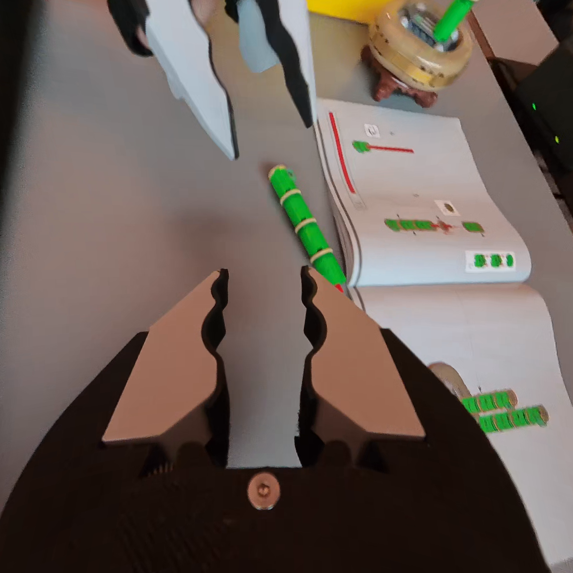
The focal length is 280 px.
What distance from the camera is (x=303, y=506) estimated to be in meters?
0.047

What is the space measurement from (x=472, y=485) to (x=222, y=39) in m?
0.363

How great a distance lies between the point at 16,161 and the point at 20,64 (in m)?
0.082

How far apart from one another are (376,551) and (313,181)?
0.785 feet

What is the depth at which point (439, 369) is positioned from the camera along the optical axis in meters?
0.212

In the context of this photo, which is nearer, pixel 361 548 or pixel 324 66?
pixel 361 548

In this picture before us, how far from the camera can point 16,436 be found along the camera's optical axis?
0.427 ft

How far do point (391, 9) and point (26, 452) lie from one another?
42.0 centimetres

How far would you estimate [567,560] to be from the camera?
7.46 inches

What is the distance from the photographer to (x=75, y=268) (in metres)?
0.165

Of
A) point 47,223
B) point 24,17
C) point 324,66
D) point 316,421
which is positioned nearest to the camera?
point 316,421

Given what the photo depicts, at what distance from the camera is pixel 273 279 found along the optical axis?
0.660 feet

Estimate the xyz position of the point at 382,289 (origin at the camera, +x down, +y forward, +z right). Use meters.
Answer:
(0.003, 0.222, 0.073)

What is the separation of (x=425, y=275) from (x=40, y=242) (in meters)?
0.270

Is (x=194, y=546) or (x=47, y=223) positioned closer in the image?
(x=194, y=546)

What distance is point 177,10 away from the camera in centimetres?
12.5

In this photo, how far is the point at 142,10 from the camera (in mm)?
120

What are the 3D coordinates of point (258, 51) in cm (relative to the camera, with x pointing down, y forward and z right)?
(-14.7, 18.2, -1.9)

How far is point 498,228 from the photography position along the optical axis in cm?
26.9

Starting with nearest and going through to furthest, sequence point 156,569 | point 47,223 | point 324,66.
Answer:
point 156,569, point 47,223, point 324,66

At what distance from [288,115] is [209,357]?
254 mm

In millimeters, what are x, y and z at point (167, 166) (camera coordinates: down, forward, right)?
(-89, 208, -90)

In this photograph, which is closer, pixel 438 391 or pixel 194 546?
pixel 194 546
